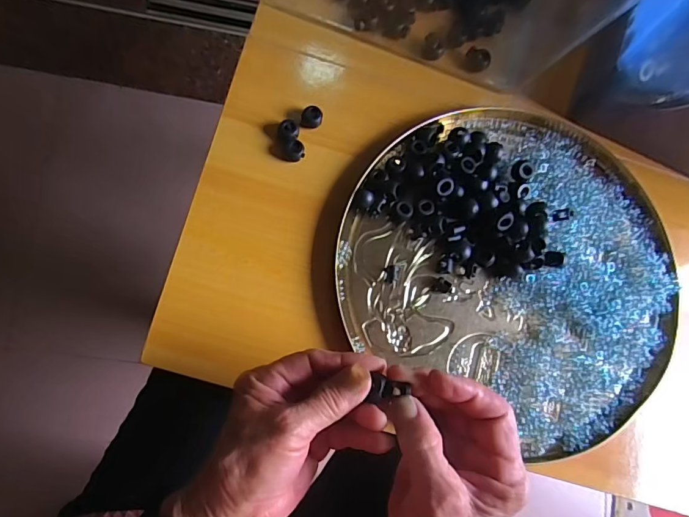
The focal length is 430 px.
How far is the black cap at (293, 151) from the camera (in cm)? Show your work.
Endpoints: (278, 150), (305, 150)
Actual size: about 2.3 cm
Size in pixels = 305 - 278 = 27 px
Distance from the camera = focal length * actual size / size in pixels = 430 * 2.3 / 27 = 36.6 cm
